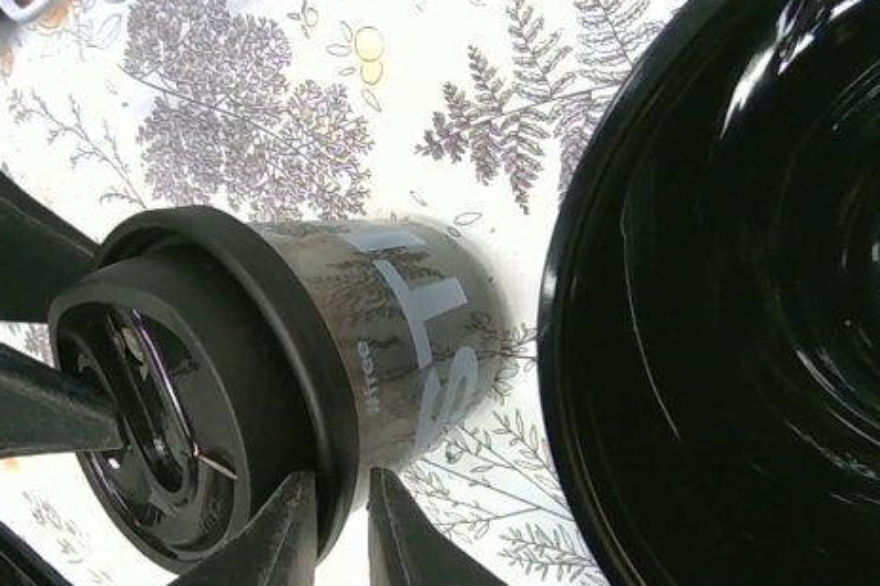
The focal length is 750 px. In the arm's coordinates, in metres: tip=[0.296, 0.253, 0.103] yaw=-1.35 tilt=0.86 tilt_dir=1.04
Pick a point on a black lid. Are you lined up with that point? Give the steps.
Black lid: pixel (160, 327)
Where the gripper would land, going straight down: (340, 487)
Error right in the image ≈ -0.034 m
Error up in the image ≈ 0.030 m
Image right, in the arm's axes = (cos(yaw), sin(yaw)) = (cos(-1.35), sin(-1.35)) = (0.219, -0.976)
Image up, in the arm's axes = (-sin(yaw), cos(yaw)) = (0.976, 0.219)
Move = error right · image right + error up · image up = -0.034 · (0.219, -0.976) + 0.030 · (0.976, 0.219) = (0.022, 0.040) m
New position = tip + move = (0.296, 0.253) + (0.022, 0.040) = (0.318, 0.293) m
Distance to move = √(0.022² + 0.040²) = 0.046 m
Lined up (within 0.02 m)? 0.046 ≥ 0.02, so no
